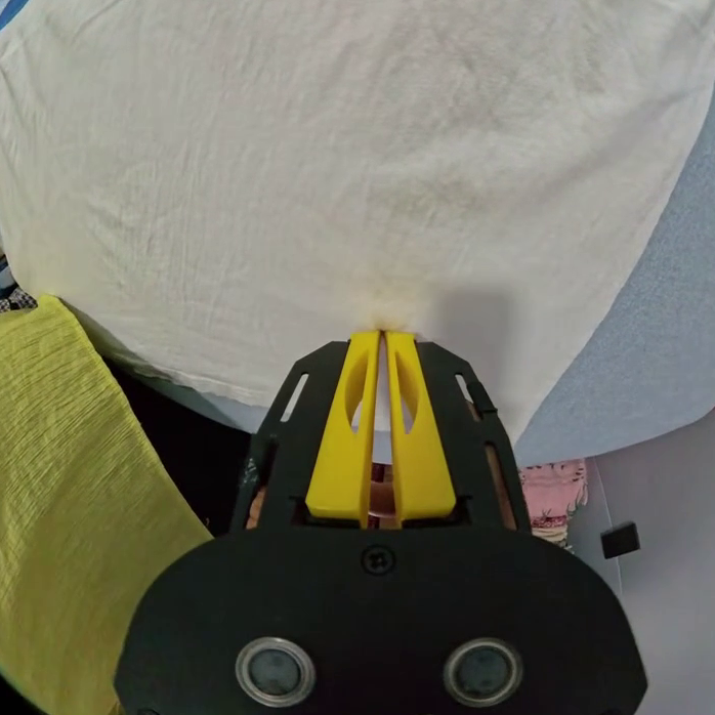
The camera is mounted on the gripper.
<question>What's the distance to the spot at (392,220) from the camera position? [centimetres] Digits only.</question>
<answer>13.6</answer>
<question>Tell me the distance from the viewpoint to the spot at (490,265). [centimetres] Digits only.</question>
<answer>14.4</answer>
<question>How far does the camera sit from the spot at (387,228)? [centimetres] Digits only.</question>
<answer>14.0</answer>
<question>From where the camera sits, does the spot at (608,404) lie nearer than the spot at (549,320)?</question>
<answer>No</answer>
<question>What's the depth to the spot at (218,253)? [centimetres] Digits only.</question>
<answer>16.6</answer>
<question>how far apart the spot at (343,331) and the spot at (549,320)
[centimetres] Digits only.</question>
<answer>14.2</answer>
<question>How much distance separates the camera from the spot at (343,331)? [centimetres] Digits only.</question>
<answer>19.8</answer>
